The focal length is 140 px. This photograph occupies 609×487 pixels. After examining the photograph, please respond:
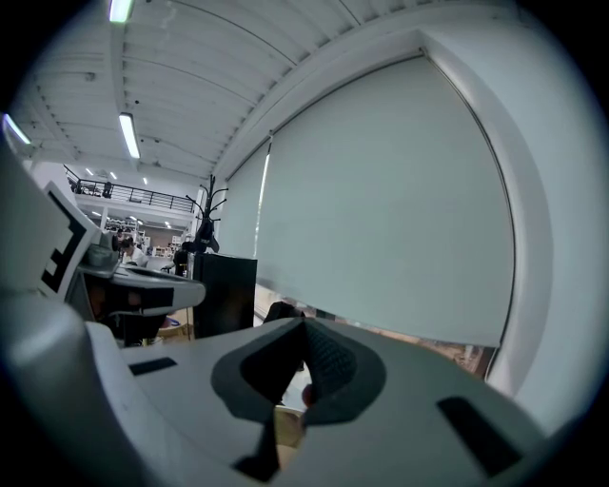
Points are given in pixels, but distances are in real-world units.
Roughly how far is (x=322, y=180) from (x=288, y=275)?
0.685 metres

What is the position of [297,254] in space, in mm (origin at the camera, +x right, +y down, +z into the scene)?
(-59, 65, 960)

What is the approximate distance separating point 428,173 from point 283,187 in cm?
103.4

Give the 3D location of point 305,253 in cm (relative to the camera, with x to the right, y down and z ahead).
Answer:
(-0.2, 5.6, 90.9)

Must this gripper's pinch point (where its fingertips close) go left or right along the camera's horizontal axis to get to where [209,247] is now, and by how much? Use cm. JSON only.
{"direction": "left", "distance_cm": 80.3}

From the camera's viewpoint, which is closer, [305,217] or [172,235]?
[305,217]

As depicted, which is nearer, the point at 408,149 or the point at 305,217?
the point at 408,149

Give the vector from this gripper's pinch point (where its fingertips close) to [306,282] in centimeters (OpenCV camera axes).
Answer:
(1.1, 17.8, 76.5)

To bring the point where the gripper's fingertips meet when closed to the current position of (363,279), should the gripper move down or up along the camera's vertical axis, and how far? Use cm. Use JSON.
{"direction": "down", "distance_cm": 11.0}

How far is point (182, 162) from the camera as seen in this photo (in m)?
2.261

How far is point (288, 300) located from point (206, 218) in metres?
0.938

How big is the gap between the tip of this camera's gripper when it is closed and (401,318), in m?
0.616

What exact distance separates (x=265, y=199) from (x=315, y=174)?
0.643 meters

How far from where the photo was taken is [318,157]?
94.5 centimetres

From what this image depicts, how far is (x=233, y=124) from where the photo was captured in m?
1.628

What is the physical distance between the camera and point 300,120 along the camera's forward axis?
1187mm

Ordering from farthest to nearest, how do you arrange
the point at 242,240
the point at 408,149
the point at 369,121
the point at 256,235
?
the point at 242,240 → the point at 256,235 → the point at 369,121 → the point at 408,149

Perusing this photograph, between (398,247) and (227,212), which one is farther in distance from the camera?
(227,212)

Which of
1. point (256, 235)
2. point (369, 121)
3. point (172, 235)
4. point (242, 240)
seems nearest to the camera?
point (369, 121)

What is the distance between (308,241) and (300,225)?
0.140 metres

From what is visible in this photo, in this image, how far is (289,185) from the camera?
1126 millimetres

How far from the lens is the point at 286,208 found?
3.628ft

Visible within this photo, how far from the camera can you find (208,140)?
6.097 feet

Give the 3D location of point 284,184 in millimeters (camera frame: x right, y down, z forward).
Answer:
(-192, -528, 1185)

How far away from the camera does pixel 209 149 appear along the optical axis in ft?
6.841

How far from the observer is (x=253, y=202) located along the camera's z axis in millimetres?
1541

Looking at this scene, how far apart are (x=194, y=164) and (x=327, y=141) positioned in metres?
3.123
